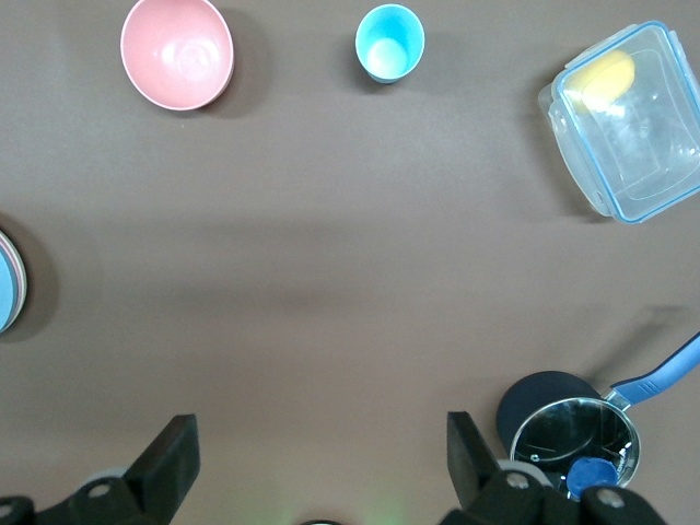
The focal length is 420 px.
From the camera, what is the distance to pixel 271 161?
1.881ft

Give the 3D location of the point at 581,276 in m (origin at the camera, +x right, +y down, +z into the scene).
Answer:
(0.322, 0.017, 0.592)

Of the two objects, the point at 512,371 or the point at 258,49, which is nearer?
the point at 258,49

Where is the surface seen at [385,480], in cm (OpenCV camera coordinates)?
(5.3, 34.8, 67.6)

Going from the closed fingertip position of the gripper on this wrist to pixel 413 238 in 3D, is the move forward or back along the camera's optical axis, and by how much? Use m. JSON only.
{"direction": "forward", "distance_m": 0.425}

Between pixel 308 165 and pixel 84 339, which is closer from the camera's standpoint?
pixel 308 165

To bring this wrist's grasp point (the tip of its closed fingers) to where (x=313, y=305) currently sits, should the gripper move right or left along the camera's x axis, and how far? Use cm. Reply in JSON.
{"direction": "left", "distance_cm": 4.6}

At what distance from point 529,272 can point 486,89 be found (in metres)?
0.26

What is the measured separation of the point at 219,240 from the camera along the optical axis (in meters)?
0.60

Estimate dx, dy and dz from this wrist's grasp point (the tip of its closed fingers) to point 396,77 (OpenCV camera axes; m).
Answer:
(0.062, -0.281, 0.334)

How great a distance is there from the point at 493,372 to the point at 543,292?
13.8 centimetres

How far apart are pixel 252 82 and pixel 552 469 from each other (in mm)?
670

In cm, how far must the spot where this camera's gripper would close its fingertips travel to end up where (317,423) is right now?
53.0

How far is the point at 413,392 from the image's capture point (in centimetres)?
64.0

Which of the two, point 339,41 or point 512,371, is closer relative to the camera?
point 339,41

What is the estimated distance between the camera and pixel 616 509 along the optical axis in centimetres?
9.1

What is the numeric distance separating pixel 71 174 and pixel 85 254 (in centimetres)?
11.4

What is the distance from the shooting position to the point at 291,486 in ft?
2.24

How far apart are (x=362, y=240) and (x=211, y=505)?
1.680 ft

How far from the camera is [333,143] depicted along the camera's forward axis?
1.856 feet

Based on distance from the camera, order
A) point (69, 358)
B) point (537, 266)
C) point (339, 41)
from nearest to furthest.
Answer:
point (339, 41) < point (537, 266) < point (69, 358)

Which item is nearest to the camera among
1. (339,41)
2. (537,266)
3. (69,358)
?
(339,41)

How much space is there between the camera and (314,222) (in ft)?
1.93

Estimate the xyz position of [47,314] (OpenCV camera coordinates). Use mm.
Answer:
(-460, 76, 632)

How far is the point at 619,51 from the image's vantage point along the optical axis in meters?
0.48

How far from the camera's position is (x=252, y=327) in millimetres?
627

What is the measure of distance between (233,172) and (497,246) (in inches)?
14.88
